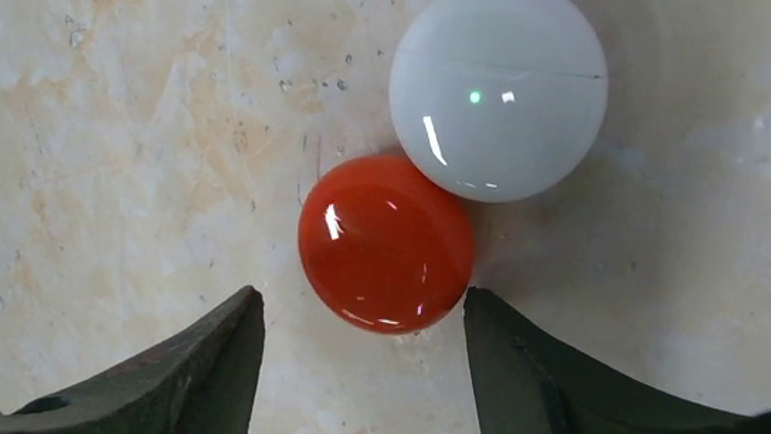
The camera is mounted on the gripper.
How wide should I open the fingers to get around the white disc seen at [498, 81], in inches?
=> 2 in
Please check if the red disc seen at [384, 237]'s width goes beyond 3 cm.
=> yes
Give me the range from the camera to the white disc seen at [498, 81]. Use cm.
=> 12 cm
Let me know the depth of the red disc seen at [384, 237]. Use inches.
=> 5 in
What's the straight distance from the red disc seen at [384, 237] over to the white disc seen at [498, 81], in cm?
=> 5 cm
